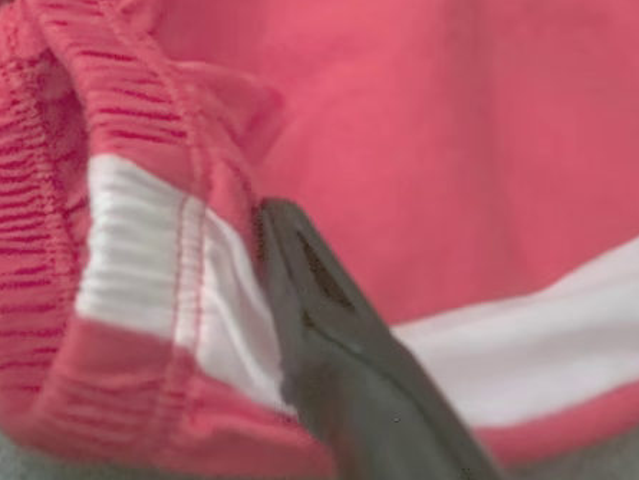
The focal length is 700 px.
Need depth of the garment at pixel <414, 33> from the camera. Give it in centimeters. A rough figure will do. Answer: 15 cm
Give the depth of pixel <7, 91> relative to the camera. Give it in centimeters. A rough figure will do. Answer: 11 cm
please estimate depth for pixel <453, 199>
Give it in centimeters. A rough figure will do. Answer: 14 cm
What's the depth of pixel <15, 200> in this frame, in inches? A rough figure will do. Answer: 4 in
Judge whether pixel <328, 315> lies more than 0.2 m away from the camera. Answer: No
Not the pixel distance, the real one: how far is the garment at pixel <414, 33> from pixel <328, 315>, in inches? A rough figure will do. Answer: 3 in
